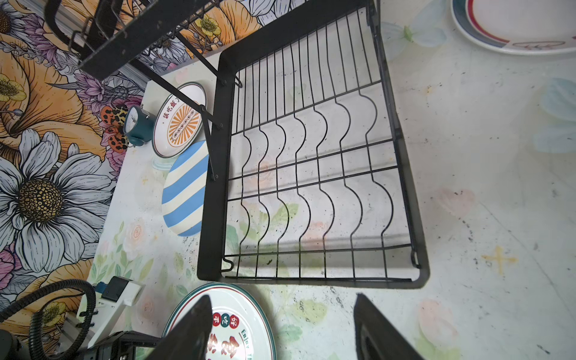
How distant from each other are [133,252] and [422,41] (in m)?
0.70

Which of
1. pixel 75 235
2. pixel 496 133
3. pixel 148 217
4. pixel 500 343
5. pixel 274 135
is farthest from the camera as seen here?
pixel 75 235

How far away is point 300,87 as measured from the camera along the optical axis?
36.4 centimetres

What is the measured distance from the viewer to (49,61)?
536 mm

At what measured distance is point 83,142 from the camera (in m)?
0.59

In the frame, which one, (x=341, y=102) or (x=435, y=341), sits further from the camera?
(x=341, y=102)

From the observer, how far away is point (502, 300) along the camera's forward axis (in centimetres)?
20.1

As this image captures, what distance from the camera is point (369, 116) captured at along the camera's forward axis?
11.76 inches

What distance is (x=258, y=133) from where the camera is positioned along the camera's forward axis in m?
0.39

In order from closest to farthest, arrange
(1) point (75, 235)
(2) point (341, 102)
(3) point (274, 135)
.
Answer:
(2) point (341, 102)
(3) point (274, 135)
(1) point (75, 235)

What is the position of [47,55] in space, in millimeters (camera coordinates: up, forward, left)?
(337, 533, 618)

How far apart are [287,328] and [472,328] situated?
21.2cm

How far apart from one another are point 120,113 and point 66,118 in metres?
0.14

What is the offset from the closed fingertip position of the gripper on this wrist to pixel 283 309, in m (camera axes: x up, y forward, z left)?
(-0.112, 0.202, -0.002)

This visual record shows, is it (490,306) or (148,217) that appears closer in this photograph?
(490,306)

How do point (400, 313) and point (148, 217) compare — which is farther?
point (148, 217)

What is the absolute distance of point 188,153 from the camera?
481 millimetres

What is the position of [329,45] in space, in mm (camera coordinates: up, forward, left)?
(241, 357, -84)

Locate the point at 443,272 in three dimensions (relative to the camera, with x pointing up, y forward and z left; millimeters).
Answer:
(-85, 226, -181)

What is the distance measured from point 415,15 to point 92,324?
25.76 inches

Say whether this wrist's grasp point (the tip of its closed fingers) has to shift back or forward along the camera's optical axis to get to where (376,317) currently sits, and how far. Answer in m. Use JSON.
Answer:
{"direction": "back", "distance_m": 0.019}

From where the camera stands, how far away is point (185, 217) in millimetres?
437

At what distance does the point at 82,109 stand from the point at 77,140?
0.09 meters

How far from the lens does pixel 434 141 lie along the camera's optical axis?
0.26 m

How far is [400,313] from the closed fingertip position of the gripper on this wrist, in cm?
21.5

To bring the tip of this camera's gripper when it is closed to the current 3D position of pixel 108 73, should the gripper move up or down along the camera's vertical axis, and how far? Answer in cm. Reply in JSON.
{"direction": "up", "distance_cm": 15.5}

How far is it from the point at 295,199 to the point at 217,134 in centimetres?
18.6
